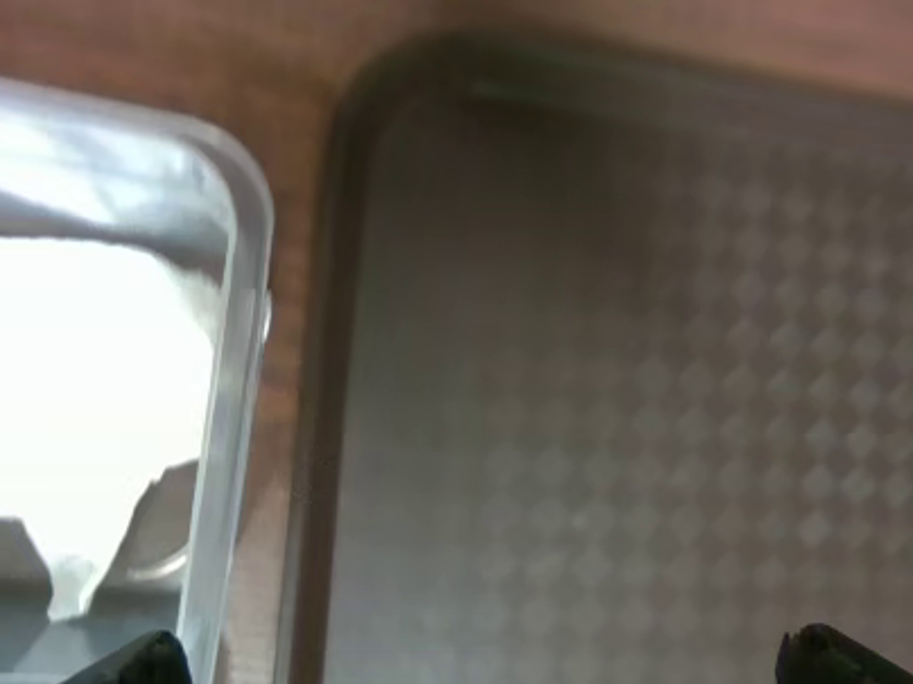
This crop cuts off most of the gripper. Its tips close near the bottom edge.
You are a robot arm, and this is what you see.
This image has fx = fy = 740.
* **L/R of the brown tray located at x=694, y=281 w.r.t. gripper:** Right
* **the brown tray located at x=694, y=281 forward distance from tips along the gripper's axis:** 19.3 cm
